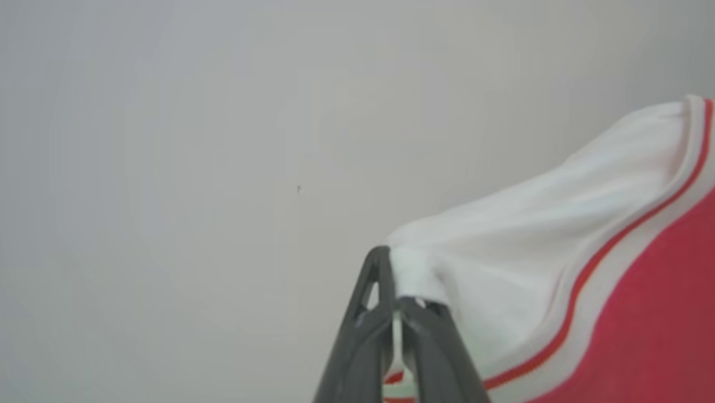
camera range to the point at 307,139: 39 centimeters.
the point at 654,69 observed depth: 34 centimeters.
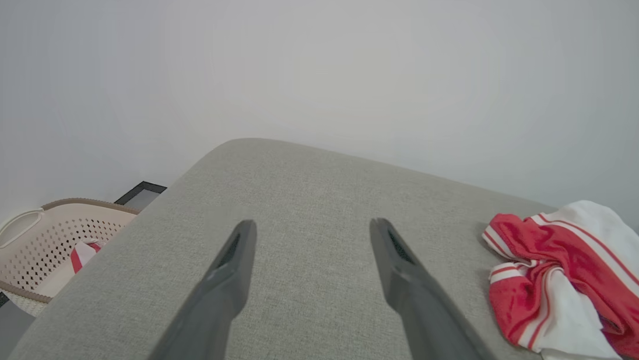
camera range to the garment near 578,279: 28 centimeters.
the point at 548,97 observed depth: 57 centimeters.
